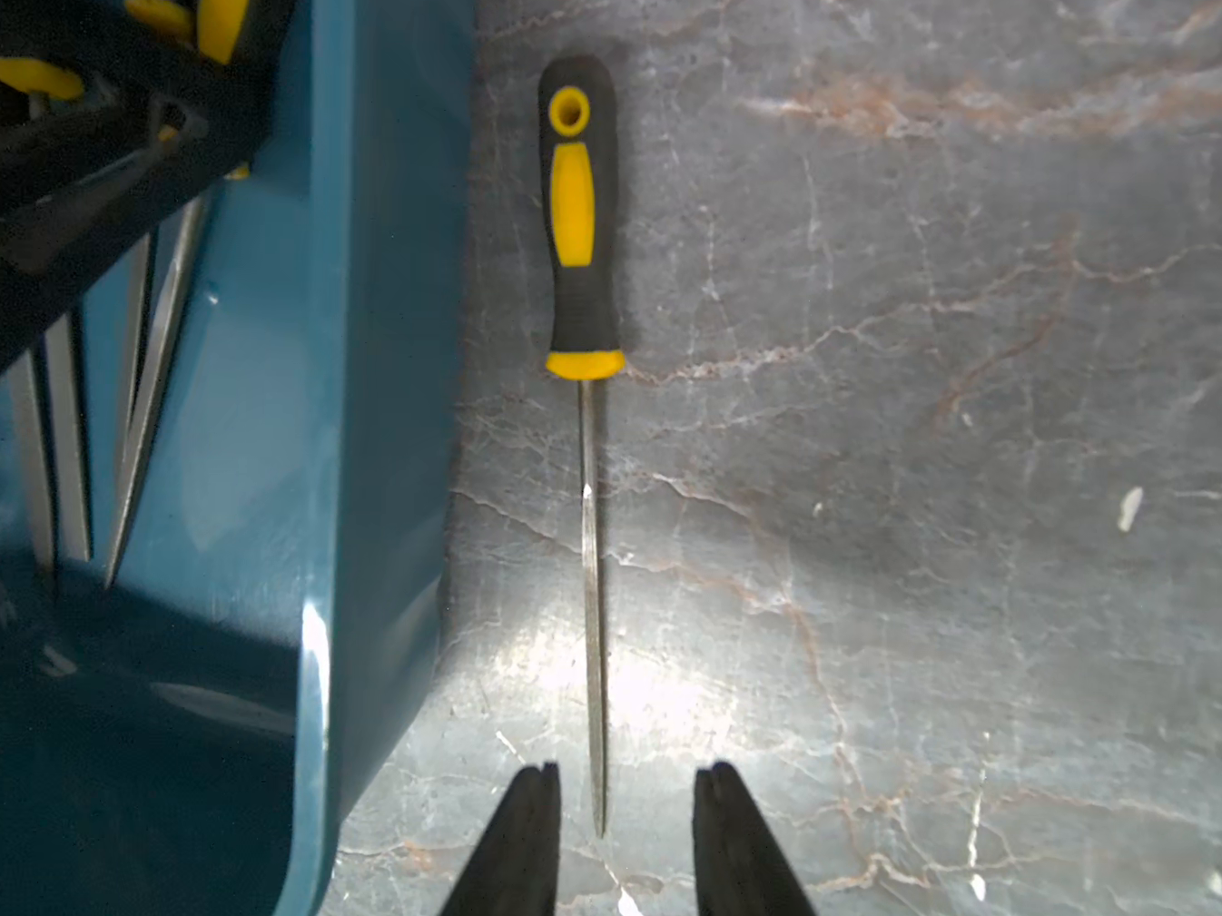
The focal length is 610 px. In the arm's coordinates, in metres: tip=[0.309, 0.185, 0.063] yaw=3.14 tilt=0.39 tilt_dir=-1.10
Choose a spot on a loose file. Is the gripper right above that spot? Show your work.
Loose file: at (580, 215)
Where the gripper would land: (670, 639)
Offset right in the image ~ -0.019 m
Offset up in the image ~ 0.091 m
Image right, in the arm's axes = (cos(yaw), sin(yaw)) = (cos(3.14), sin(3.14)) = (-1.000, 0.002)
Image up, in the arm's axes = (-sin(yaw), cos(yaw)) = (-0.002, -1.000)
Move = offset right * image right + offset up * image up = -0.019 * (-1.000, 0.002) + 0.091 * (-0.002, -1.000) = (0.019, -0.091) m
New position = tip + move = (0.309, 0.185) + (0.019, -0.091) = (0.328, 0.094) m
Distance to move = sqrt(0.019**2 + (-0.091)**2) = 0.093 m
Lined up (within 0.02 m)? 0.093 >= 0.02, so no
